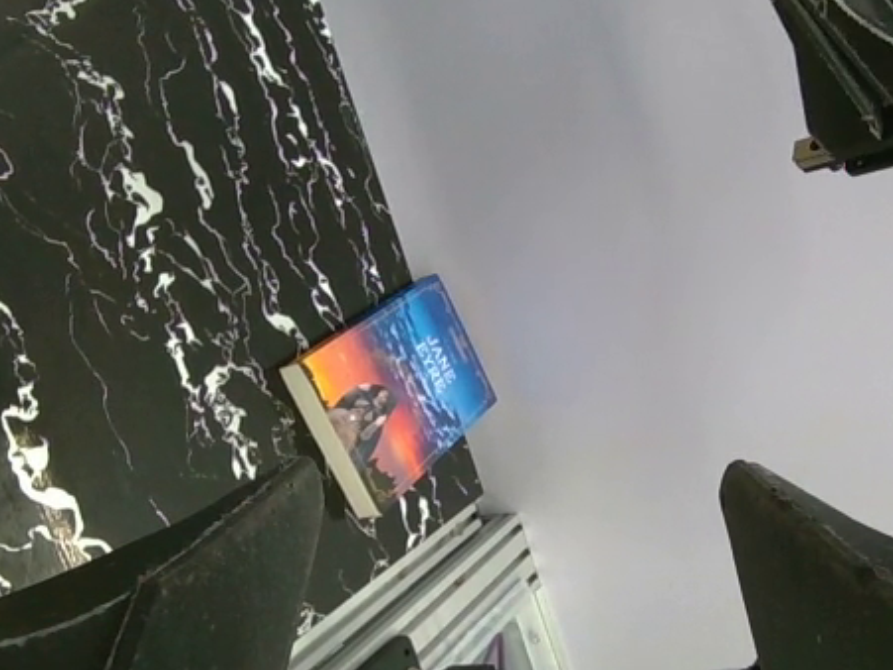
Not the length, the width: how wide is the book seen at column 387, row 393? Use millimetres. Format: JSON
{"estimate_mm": 143}
